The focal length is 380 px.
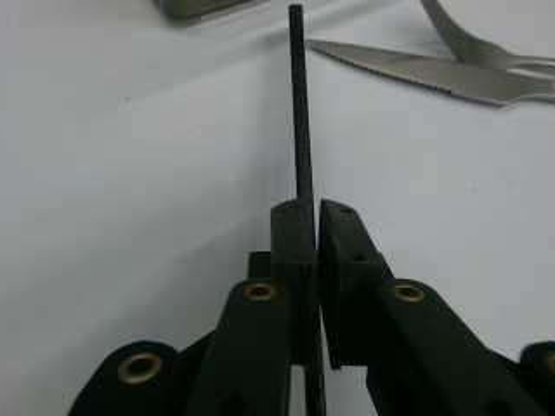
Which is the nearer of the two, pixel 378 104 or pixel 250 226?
pixel 250 226

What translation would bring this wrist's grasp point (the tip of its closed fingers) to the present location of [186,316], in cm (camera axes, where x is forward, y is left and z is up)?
(1.0, 3.9, -2.8)

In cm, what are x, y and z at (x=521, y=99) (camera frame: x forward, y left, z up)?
(17.8, -11.6, 5.2)

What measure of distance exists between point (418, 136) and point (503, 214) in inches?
1.86

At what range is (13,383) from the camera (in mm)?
111

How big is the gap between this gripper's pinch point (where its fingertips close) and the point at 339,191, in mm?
41

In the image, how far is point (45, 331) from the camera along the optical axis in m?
0.118

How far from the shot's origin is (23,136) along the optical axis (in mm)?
147

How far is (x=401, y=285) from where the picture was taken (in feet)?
0.236

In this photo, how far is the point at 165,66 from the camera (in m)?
0.169

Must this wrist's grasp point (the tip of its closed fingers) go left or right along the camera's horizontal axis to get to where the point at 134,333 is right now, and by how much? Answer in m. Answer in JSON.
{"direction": "left", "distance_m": 0.055}

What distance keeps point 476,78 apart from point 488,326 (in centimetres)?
11.6

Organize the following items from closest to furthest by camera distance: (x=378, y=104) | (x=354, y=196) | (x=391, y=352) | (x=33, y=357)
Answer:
(x=391, y=352) < (x=33, y=357) < (x=354, y=196) < (x=378, y=104)

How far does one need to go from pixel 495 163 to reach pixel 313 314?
0.423ft

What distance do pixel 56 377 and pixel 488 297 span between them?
0.147 meters

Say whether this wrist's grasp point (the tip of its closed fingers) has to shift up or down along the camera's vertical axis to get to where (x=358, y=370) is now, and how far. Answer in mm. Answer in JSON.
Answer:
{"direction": "down", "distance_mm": 41}

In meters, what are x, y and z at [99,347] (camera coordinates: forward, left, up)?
(0.117, 0.056, -0.044)

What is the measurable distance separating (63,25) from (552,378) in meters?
0.215

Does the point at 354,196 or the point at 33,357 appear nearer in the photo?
the point at 33,357

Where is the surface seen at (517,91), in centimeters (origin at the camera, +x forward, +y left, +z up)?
(17.8, -11.4, 5.6)

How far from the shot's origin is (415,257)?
140 mm

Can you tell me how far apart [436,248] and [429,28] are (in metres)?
0.125

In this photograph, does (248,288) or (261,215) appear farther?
(261,215)

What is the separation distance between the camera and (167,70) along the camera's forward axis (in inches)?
6.63

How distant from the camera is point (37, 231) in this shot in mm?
131

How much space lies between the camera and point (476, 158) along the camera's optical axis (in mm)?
163

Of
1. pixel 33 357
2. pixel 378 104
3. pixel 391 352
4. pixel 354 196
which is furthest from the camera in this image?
pixel 378 104
